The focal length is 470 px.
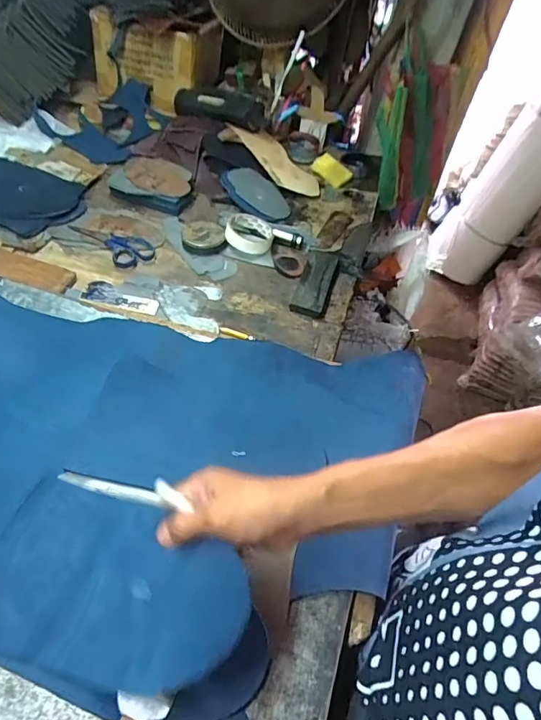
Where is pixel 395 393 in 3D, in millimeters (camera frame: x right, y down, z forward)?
(161, 43, 608)

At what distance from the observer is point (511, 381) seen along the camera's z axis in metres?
1.66

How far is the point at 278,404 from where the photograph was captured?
580 millimetres

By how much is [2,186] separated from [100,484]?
640 mm

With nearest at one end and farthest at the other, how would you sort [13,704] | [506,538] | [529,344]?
[506,538]
[13,704]
[529,344]

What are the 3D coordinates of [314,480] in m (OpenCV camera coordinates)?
(0.036, 0.099, 0.391)

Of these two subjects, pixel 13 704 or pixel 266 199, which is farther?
pixel 266 199

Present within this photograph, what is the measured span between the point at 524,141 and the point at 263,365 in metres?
1.72

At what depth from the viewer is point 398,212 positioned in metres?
1.11

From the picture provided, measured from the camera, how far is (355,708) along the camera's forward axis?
349 mm

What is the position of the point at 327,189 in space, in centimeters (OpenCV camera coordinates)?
(12.3, -37.0, 102.4)

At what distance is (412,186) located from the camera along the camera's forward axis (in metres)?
1.11

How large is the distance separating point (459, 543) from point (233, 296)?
51.1 centimetres

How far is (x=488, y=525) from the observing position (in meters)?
0.38

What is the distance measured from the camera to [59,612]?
42.1 centimetres

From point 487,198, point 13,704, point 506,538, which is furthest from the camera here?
point 487,198

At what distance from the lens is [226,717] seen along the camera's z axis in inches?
15.53

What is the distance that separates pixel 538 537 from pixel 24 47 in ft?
4.08

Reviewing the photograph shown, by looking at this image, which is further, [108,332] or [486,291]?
[486,291]

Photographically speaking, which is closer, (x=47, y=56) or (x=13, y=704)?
(x=13, y=704)

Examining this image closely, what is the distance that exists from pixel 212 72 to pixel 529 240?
4.790ft

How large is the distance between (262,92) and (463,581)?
3.800 ft

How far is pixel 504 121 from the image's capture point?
2.43 m
